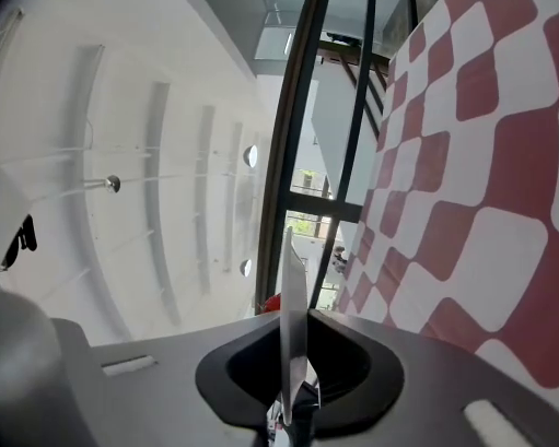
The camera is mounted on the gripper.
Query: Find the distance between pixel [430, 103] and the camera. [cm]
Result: 15.5cm.
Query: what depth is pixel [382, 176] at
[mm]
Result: 309mm.
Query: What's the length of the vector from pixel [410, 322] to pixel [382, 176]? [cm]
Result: 28.6cm.
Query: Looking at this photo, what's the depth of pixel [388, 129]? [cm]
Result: 29.5cm.
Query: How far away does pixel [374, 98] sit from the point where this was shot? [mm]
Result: 1512mm.
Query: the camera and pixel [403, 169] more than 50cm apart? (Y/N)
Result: N.
